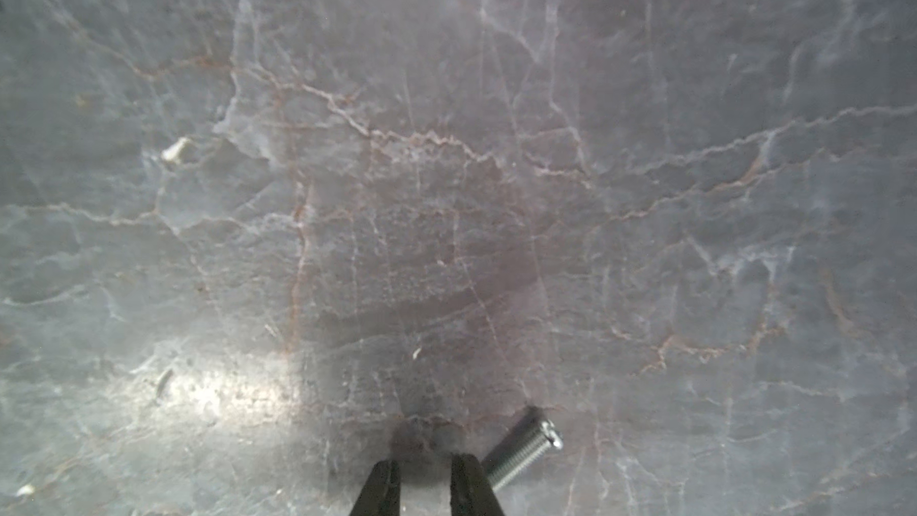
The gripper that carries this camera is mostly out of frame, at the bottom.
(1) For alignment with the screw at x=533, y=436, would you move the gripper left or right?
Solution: Confirmed: right.
